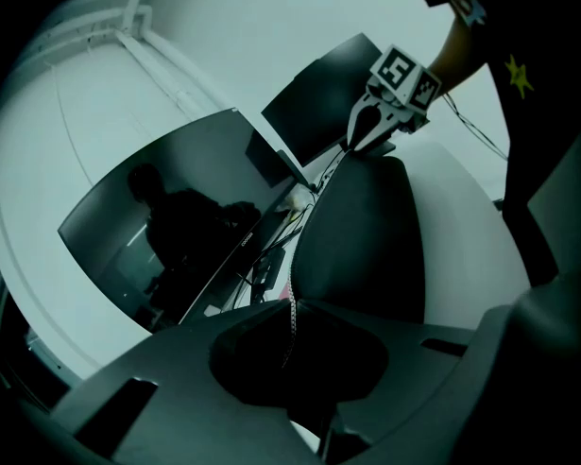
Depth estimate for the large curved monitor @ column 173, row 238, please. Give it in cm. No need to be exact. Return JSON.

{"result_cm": 25}

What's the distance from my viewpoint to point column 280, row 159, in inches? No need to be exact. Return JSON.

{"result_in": 19}

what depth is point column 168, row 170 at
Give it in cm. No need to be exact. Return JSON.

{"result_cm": 26}

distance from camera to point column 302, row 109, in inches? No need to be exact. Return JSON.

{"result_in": 18}

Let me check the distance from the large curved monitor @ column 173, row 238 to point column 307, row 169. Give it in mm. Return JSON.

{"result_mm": 798}

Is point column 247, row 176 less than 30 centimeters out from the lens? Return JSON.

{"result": false}

